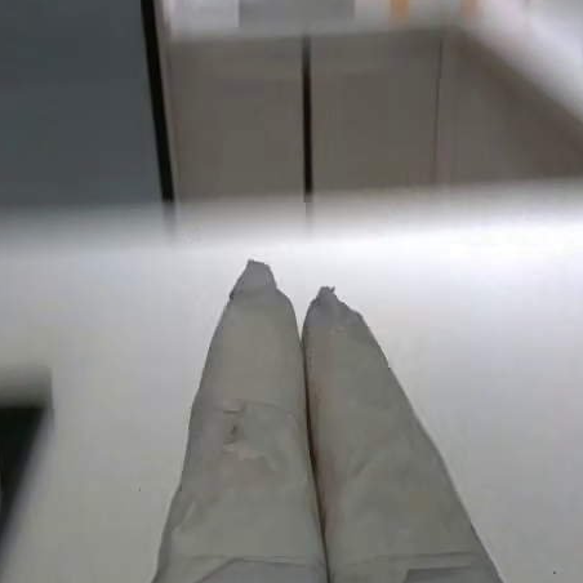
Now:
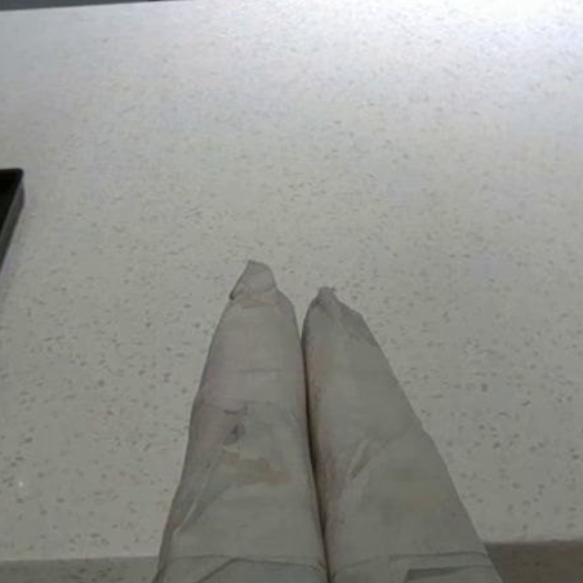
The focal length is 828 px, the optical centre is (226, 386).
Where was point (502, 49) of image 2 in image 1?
[478, 268]
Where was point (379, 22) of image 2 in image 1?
[369, 244]
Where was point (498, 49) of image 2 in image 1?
[475, 268]
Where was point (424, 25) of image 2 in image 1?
[409, 246]
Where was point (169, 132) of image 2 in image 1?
[185, 346]
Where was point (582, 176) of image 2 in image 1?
[553, 383]
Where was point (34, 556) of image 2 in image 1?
out of view
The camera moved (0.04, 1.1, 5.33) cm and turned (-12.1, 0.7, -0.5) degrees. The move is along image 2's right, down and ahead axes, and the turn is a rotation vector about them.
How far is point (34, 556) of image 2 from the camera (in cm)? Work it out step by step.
Same point in image 1: out of view, so can't triangulate
Depth ≈ 34.5 cm
